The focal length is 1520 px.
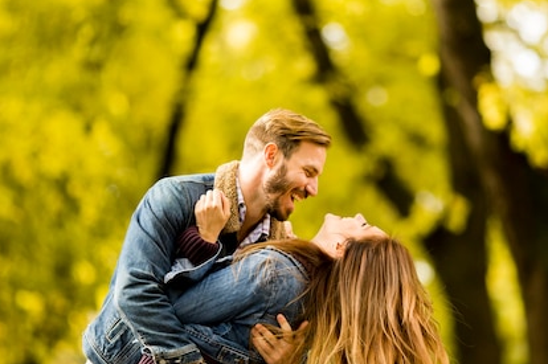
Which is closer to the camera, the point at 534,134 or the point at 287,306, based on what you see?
the point at 287,306

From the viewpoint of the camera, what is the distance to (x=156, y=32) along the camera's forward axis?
19015 millimetres

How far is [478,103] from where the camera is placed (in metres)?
14.2

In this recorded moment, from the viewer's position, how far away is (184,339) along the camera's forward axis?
4649mm

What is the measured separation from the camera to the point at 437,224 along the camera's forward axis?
19.6 m

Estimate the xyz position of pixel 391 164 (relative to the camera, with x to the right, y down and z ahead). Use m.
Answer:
(1.55, -0.23, 20.00)

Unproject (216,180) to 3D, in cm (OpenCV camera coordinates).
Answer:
(-19, 0, 500)

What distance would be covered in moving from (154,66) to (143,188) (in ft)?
6.31

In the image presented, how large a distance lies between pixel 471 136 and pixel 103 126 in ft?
15.9

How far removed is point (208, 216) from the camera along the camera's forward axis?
4.84 m

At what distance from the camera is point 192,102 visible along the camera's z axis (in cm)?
2077

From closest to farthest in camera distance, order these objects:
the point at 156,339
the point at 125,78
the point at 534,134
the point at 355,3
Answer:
the point at 156,339, the point at 534,134, the point at 125,78, the point at 355,3

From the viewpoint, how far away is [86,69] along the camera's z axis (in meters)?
17.0

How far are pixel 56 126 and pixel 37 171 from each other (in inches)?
19.6

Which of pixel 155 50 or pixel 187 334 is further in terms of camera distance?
pixel 155 50

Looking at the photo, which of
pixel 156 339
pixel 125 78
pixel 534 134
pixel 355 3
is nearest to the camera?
pixel 156 339

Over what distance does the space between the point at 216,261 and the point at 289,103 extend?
1674 cm

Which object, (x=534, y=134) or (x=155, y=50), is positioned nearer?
(x=534, y=134)

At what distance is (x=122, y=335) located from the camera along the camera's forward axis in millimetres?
4745

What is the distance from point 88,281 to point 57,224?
4.00 ft

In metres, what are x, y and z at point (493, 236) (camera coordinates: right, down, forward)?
(4.11, 1.02, 28.40)

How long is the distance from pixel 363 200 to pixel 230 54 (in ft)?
10.6

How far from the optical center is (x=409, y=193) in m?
20.1
